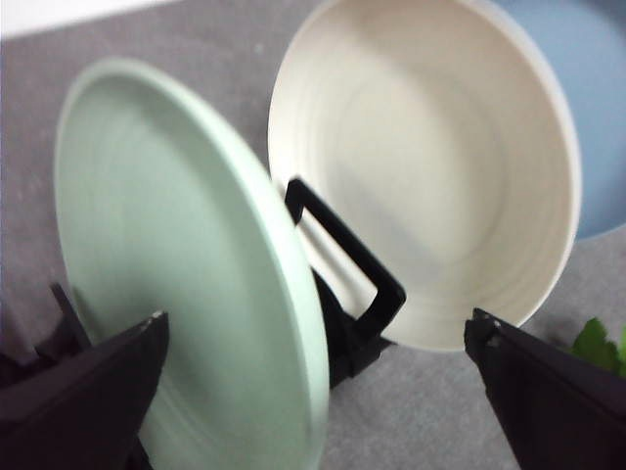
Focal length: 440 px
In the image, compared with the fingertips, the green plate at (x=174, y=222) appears higher.
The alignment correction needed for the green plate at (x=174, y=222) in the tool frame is 2.6 inches to the left and 0.2 inches up.
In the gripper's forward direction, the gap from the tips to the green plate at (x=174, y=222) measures 3.1 inches.
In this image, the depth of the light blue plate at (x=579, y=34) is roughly 12.7 inches.
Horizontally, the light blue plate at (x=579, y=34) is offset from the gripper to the right.
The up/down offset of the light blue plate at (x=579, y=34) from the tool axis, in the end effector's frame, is 3.7 inches up.
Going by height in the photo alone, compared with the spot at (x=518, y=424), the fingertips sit higher.
